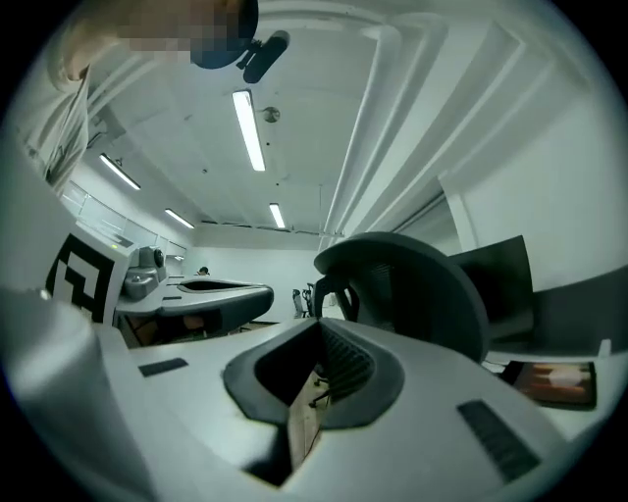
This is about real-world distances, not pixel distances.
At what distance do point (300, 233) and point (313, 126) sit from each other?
3.628 meters

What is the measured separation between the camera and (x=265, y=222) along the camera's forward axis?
4.658 metres

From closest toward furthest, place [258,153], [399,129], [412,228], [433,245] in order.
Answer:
1. [399,129]
2. [433,245]
3. [412,228]
4. [258,153]

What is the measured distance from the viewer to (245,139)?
1.439 metres

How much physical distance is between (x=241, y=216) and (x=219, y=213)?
0.785 metres

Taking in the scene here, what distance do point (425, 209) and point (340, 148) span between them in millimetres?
1604

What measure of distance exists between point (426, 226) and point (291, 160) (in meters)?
2.251

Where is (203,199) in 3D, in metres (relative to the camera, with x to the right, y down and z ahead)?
(-3.203, -1.361, 3.496)

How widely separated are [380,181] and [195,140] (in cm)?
301.5

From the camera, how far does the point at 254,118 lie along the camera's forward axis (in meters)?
1.198

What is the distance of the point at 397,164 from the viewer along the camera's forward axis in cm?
96.9

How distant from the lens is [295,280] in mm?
4566

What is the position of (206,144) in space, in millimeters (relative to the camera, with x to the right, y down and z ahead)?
(-1926, -1803, 1922)

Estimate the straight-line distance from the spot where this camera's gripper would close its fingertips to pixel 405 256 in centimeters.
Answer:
9.9

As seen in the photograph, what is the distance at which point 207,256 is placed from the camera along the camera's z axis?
4487 mm

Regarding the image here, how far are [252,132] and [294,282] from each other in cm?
399.9

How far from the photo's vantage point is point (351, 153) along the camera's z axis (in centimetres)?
89.0

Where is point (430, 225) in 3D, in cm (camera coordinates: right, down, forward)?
(93.3, -18.5, 103.8)

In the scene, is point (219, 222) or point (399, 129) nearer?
point (399, 129)

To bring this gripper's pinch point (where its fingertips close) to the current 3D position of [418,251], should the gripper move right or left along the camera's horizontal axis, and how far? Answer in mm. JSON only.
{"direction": "right", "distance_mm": 95}

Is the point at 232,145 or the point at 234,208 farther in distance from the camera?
the point at 234,208

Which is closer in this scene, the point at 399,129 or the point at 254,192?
the point at 399,129

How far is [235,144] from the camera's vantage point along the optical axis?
199.9 cm

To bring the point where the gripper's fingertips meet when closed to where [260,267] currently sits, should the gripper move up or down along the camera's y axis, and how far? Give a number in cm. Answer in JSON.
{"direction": "down", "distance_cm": 58.6}

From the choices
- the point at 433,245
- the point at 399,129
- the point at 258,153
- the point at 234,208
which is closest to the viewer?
the point at 399,129

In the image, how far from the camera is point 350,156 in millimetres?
917

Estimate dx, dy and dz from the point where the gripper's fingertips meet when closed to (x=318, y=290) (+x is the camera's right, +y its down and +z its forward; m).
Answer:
(0.010, 0.011, 0.109)
